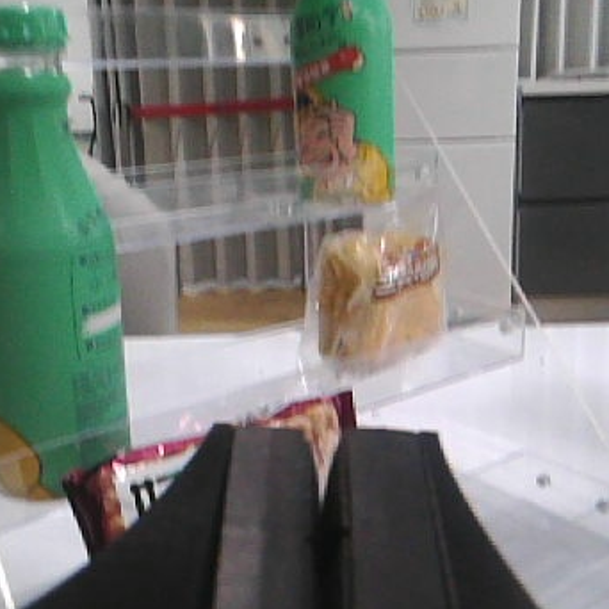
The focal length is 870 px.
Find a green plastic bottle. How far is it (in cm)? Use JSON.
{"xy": [36, 260], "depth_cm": 35.6}
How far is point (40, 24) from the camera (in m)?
0.344
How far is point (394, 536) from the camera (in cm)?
8.9
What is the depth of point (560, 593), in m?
0.478
